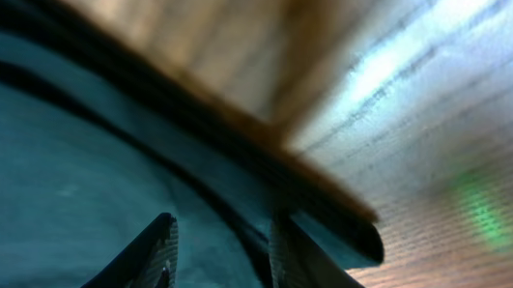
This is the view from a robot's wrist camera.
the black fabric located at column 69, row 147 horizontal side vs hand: Left.
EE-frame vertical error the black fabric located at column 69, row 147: Up by 2.1 centimetres.
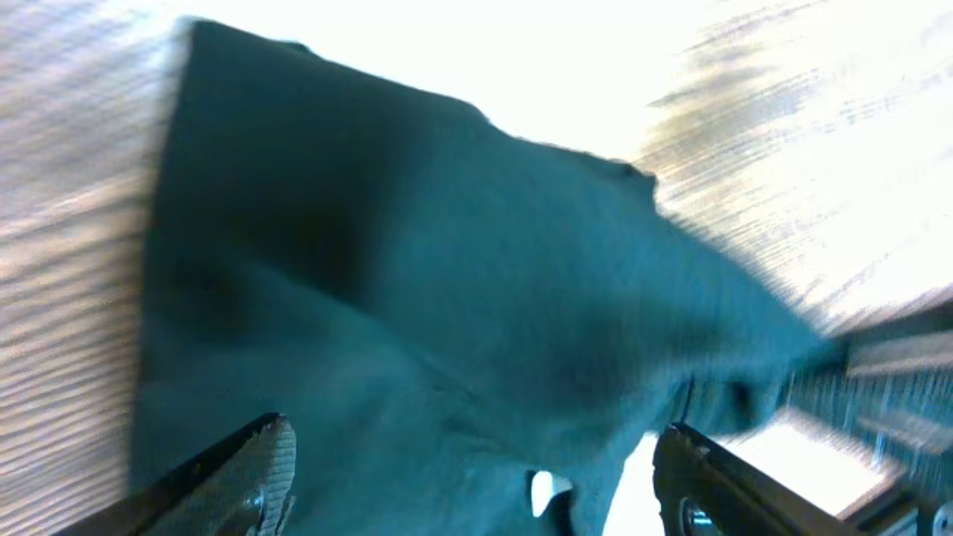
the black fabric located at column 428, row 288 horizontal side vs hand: Left.
